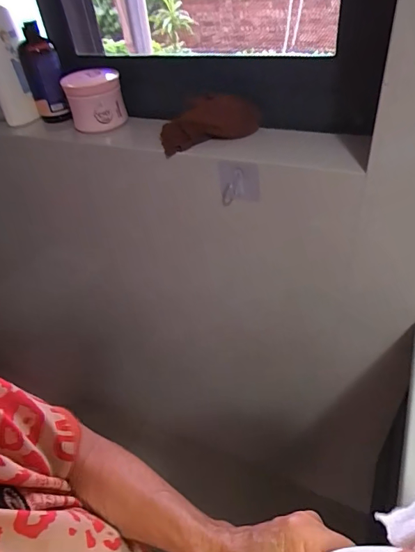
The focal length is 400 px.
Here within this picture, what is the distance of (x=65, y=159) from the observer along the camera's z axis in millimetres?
783

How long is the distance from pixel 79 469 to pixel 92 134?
1.888 feet

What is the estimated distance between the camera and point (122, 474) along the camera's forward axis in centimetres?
34.6

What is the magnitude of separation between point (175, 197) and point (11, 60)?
405 millimetres

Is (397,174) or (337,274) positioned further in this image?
(337,274)

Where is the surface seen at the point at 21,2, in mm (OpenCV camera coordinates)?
(-343, -504, 730)

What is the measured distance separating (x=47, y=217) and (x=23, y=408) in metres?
0.784

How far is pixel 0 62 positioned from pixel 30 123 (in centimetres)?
11.4

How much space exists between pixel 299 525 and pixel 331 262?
1.582 ft

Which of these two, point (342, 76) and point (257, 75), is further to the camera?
point (257, 75)

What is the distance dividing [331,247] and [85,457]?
0.482 meters

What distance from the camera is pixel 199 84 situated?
0.705 meters

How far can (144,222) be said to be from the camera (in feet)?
2.799

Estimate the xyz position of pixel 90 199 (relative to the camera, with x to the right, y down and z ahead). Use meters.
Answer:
(-0.257, -0.169, 0.873)

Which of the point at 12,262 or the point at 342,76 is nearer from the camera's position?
the point at 342,76

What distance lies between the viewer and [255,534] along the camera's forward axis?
0.908 ft

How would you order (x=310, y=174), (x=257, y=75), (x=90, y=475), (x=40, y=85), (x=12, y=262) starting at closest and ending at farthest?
(x=90, y=475) → (x=310, y=174) → (x=257, y=75) → (x=40, y=85) → (x=12, y=262)

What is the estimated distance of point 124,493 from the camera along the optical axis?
33.6cm

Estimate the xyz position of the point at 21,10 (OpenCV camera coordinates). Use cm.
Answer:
(-34.5, -49.6, 73.8)

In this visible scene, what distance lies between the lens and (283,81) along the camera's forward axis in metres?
0.622

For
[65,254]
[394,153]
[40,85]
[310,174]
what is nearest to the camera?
[394,153]

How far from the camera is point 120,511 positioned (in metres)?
0.331

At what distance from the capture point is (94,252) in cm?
104.6
